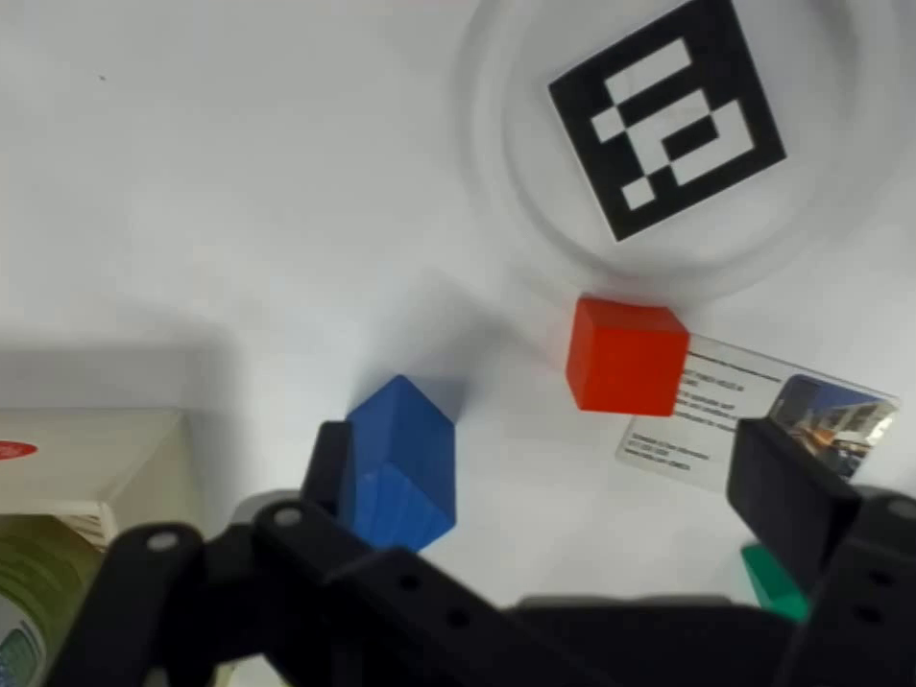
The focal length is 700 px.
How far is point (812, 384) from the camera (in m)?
0.244
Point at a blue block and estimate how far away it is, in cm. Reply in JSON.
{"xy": [402, 461], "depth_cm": 20.8}
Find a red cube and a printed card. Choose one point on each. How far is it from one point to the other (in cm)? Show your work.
Red cube: pixel (627, 361), depth ≈ 21.3 cm
Printed card: pixel (700, 408), depth ≈ 25.0 cm
Difference across the image ≈ 4.1 cm
Depth difference = 25.0 - 21.3 = 3.7 cm
Straight-line distance = sqrt(difference across the image^2 + depth difference^2) = sqrt(4.1^2 + 3.7^2) = 5.5 cm
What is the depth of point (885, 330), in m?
0.235
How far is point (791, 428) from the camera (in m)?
0.251
